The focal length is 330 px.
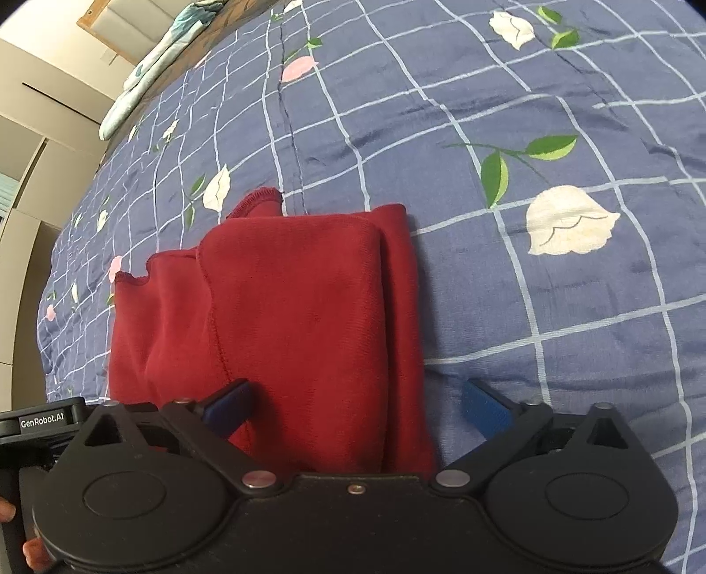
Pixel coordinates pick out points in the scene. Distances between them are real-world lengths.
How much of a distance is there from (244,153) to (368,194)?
151mm

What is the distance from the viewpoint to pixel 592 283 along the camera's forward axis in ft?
0.395

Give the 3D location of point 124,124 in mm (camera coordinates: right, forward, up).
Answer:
(-842, 835, 648)

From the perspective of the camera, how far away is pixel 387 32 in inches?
8.54

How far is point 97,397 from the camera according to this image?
0.352 m

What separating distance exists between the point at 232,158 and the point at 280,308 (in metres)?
0.204

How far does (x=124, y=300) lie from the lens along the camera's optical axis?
22.4 cm

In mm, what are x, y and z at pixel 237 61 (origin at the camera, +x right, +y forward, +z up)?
(-166, 343, 336)

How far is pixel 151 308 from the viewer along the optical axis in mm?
222

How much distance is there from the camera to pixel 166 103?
0.447m

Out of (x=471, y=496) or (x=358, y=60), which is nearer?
(x=471, y=496)

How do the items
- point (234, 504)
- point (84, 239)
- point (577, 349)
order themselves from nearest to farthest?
1. point (234, 504)
2. point (577, 349)
3. point (84, 239)

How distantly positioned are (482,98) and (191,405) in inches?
8.61

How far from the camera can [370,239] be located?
0.458ft

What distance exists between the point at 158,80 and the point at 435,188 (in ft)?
3.846

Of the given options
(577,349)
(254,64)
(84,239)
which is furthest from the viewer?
(84,239)

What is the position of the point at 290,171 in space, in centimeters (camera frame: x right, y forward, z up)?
(-5.1, 23.3, 10.1)

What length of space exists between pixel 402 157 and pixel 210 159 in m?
0.220

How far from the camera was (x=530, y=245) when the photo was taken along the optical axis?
13.8 cm

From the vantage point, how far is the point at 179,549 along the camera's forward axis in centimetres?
3.4

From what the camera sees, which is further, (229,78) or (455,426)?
(229,78)

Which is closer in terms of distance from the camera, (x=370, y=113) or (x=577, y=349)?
(x=577, y=349)

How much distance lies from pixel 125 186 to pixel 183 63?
0.571m
